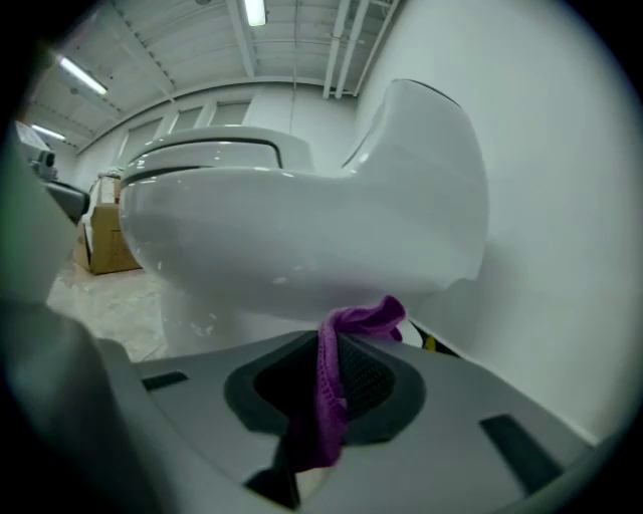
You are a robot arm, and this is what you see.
Question: What's the depth of the point at x=363, y=123 in this frame?
A. 525 mm
B. 1352 mm
C. 843 mm
Answer: B.

Question: Estimate the distance that separates the point at x=308, y=133 and the point at x=363, y=123.
A. 715 mm
B. 1514 mm
Answer: A.

Question: Checking: how far is the point at x=385, y=348 from the point at x=306, y=153?
A. 210 mm
B. 124 mm
Answer: A.

Question: Find the real distance, not the image one, between the point at x=298, y=145 and the point at x=315, y=158.
A. 1221 mm
B. 1860 mm
Answer: B.

Question: How far back from the lens is the point at x=298, y=145?
A. 30 mm
B. 161 mm
C. 53 mm
D. 93 mm
Answer: B.

Question: how far away is the point at x=385, y=348 from the camera in this shot
A. 68 mm
B. 104 mm
C. 44 mm
Answer: A.

Question: Of the point at x=315, y=158 and the point at x=306, y=153, which has the smaller depth?
A. the point at x=306, y=153
B. the point at x=315, y=158
Answer: A.

